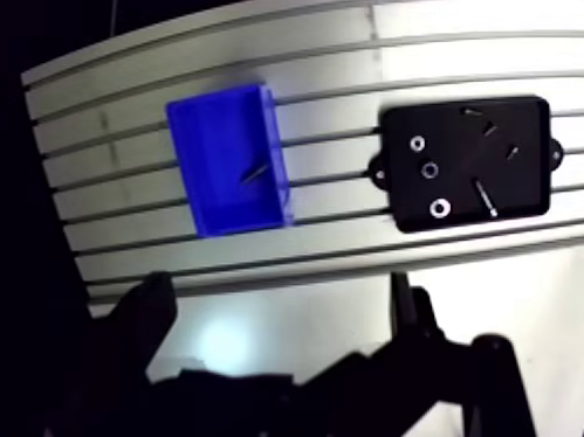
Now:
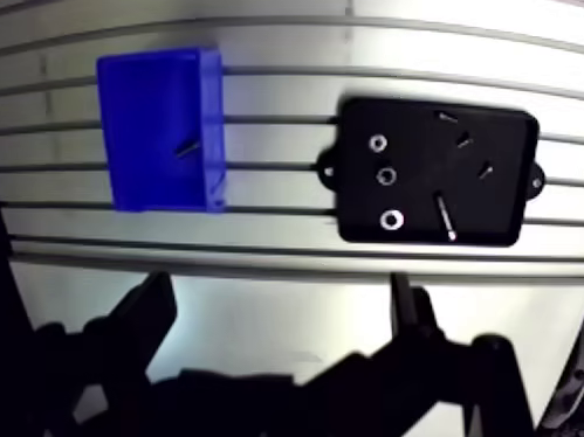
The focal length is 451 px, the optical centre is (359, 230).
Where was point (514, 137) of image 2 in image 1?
[530, 119]
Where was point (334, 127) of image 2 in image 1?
[378, 136]
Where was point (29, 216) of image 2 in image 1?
[104, 260]
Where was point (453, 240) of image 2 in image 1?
[495, 216]
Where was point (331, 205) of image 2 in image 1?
[386, 203]
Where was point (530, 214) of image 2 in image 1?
[556, 183]
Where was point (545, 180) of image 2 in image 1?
[564, 151]
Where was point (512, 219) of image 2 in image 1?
[541, 190]
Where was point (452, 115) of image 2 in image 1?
[475, 109]
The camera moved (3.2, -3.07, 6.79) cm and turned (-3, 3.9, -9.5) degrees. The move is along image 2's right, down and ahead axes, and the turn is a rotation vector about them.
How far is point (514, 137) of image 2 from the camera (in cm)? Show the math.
In image 1: (530, 119)
Lens distortion: too large to triangulate
Depth ≈ 44.0 cm
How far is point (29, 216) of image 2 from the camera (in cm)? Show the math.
In image 1: (104, 260)
Lens distortion: too large to triangulate
Depth ≈ 47.1 cm
